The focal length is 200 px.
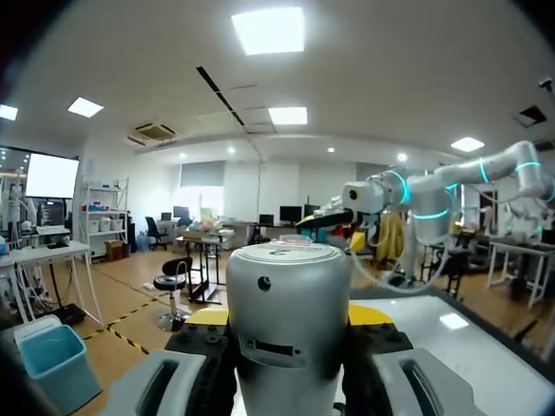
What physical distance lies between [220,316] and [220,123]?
384.3cm

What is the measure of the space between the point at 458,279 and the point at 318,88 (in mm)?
2875

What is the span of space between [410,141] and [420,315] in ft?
13.694

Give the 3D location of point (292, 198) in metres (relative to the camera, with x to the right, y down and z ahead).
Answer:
(0.372, -0.254, 5.101)

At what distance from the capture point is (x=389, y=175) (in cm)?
46.6

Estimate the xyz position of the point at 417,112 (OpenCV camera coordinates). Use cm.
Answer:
(207.6, -150.3, 225.2)

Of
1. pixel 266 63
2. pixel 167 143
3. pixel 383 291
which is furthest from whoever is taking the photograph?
pixel 167 143

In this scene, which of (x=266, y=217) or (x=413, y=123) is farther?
(x=266, y=217)

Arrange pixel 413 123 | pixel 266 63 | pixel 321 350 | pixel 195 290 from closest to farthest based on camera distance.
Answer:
1. pixel 321 350
2. pixel 266 63
3. pixel 195 290
4. pixel 413 123

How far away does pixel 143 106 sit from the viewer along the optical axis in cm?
235.3

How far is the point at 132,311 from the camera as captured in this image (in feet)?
4.863

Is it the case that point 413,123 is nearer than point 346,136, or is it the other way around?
point 413,123

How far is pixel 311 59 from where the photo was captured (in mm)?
1684

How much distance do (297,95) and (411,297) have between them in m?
2.697

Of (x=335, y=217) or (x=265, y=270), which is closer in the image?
(x=265, y=270)

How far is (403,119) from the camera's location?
2.575m

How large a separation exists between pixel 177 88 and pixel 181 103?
1.334 feet

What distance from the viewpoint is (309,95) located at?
244.1 centimetres

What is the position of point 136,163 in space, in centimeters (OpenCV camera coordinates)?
(-368.4, -119.4, 421.0)

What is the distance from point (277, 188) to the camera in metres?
5.135

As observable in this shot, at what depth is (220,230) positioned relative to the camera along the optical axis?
233.7cm

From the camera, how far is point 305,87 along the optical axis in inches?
89.00

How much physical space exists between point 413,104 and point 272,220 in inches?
150.85
